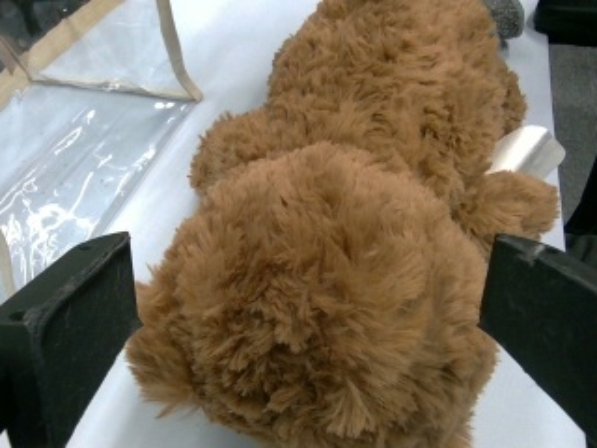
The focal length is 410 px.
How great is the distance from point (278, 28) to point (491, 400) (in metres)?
0.409

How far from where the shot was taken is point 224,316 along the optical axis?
11.9 centimetres

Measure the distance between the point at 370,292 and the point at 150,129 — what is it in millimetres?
305

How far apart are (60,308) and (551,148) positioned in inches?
10.26

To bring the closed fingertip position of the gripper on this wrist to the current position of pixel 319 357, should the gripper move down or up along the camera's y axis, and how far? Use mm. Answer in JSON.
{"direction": "down", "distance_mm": 28}

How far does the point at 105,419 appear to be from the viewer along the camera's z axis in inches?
8.40

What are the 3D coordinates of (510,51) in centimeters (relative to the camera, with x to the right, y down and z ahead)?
(20.5, -16.8, 40.5)

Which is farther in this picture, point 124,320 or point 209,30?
point 209,30

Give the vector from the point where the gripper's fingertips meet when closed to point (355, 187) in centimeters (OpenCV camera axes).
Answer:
(1.5, -1.9, 1.5)

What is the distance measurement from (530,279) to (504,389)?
0.577ft

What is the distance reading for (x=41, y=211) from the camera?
0.304 metres

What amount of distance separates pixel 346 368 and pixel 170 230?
0.696ft

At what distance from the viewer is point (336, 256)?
0.379ft

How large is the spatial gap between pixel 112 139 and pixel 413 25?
10.74 inches

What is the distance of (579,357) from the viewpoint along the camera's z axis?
6.6cm

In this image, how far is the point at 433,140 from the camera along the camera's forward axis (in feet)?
0.565

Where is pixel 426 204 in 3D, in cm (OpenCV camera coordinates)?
(4.0, -0.6, 12.9)

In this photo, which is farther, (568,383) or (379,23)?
(379,23)

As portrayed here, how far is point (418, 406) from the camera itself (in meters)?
0.117

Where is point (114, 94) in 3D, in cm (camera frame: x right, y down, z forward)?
(-18.3, -12.9, 39.0)

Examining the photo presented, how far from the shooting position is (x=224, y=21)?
46.8cm

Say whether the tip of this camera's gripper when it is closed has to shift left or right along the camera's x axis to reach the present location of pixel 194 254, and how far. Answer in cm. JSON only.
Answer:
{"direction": "left", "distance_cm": 3.5}

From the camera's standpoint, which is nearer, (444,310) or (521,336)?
(521,336)

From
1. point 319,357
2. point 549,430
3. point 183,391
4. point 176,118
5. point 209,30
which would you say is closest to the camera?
point 319,357

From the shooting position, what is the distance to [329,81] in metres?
0.186

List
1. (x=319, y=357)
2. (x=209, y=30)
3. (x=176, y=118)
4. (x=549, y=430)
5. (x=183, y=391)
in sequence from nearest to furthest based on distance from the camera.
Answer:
(x=319, y=357) < (x=183, y=391) < (x=549, y=430) < (x=176, y=118) < (x=209, y=30)

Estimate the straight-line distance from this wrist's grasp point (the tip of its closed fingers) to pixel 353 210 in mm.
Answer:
20
